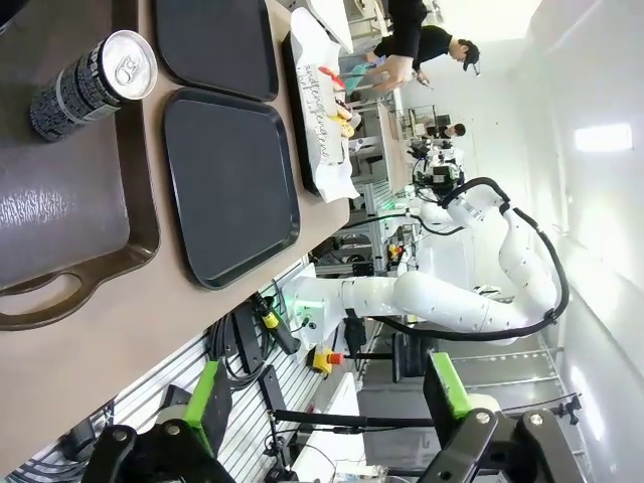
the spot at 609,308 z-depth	106.7 in.
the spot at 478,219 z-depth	44.2 in.
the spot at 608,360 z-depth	104.2 in.
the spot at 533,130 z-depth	156.6 in.
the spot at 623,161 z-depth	93.8 in.
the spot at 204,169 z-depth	17.8 in.
